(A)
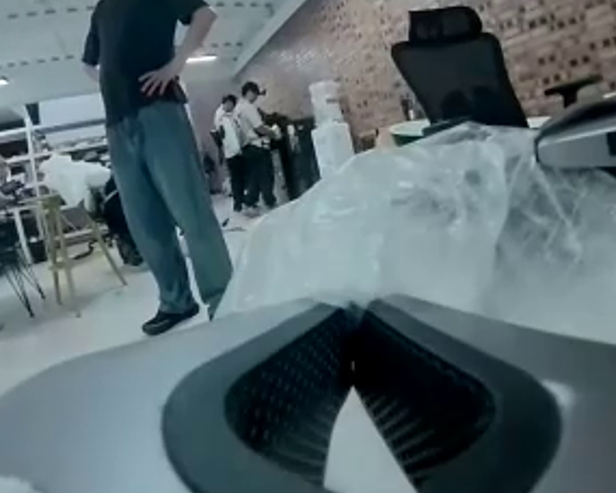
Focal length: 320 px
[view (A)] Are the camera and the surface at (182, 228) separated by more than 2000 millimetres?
nope
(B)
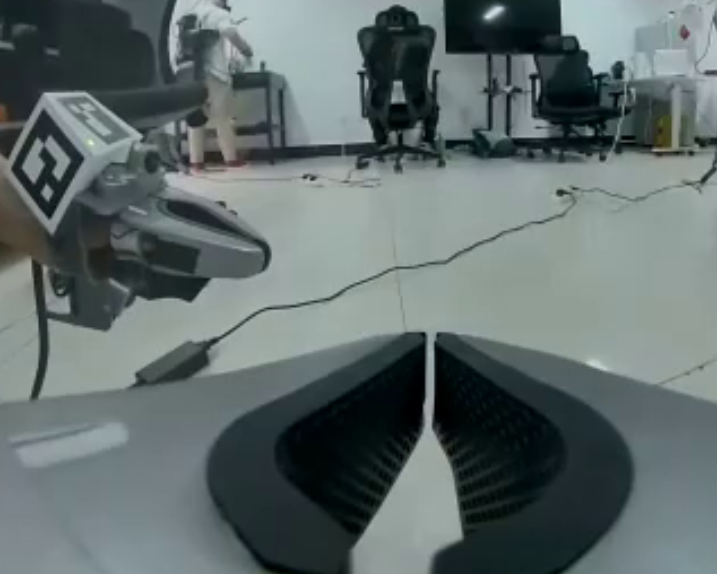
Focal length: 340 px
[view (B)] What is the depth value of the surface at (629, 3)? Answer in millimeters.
About 2215 millimetres.
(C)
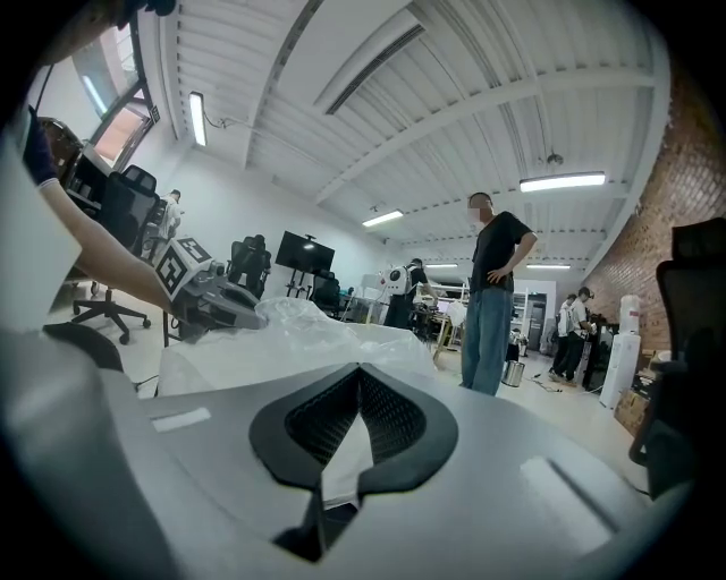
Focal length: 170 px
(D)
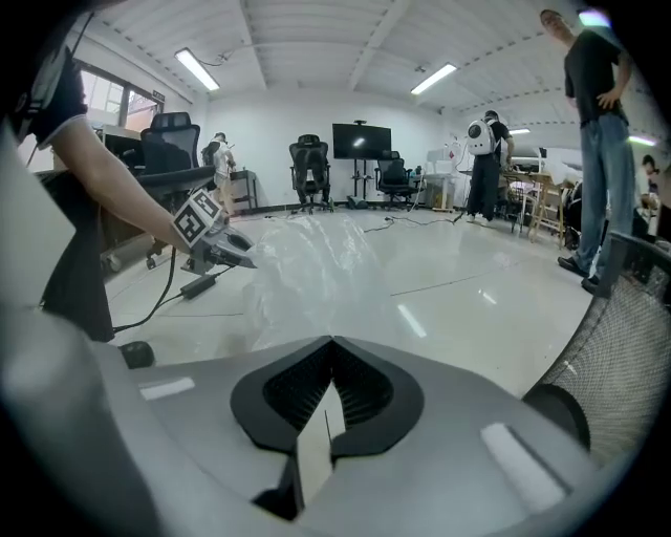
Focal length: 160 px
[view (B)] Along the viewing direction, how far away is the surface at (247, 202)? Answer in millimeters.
Estimated at 1762 millimetres.
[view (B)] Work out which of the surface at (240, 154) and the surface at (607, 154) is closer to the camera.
I'd say the surface at (607, 154).
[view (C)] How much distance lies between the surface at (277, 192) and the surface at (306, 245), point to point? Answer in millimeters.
Roughly 1479 millimetres.
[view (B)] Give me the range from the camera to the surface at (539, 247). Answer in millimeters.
Depth: 918 millimetres.
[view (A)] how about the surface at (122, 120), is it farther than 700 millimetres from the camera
yep
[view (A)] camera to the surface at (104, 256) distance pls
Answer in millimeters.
Close to 3393 millimetres.
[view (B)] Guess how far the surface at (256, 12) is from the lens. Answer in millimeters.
That's 2771 millimetres.
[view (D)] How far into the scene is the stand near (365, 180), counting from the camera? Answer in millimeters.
3197 millimetres.
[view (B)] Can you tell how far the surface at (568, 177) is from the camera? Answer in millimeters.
The depth is 1730 millimetres.
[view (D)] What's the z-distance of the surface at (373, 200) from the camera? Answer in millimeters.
Roughly 3451 millimetres from the viewpoint.
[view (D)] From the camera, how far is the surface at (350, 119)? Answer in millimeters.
The camera is 2719 millimetres from the surface at (350, 119).
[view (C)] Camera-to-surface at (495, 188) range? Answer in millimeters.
Somewhere near 2249 millimetres.
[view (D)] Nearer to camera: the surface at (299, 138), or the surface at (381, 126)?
The closer one is the surface at (299, 138).
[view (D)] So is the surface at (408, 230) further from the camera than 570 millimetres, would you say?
yep
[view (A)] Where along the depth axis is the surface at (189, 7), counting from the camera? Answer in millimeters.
1064 millimetres from the camera.
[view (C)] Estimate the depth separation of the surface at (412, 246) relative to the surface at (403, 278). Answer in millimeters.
About 3091 millimetres.
